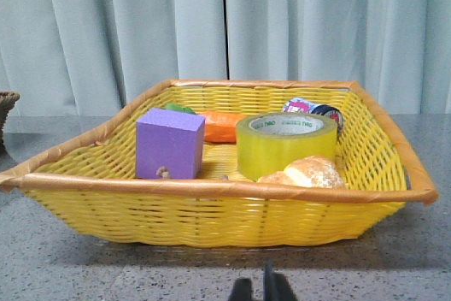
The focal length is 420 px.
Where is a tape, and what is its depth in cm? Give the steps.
Pixel: (287, 142)
Endpoints: (237, 151), (336, 131)
Size in the image = √((336 − 237)² + (151 − 131)²) = 101 px
Real size ≈ 10.6 cm
Depth = focal length × real size ÷ size in the image = 420 × 10.6 ÷ 101 = 44.1 cm
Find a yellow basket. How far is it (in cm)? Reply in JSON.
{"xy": [213, 215], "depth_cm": 28.0}
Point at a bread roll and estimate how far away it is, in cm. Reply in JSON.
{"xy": [307, 174], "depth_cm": 31.7}
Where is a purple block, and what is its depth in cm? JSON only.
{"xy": [170, 142], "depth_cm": 41.3}
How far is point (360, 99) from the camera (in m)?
0.52
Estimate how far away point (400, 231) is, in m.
0.34
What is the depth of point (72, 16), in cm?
70.6
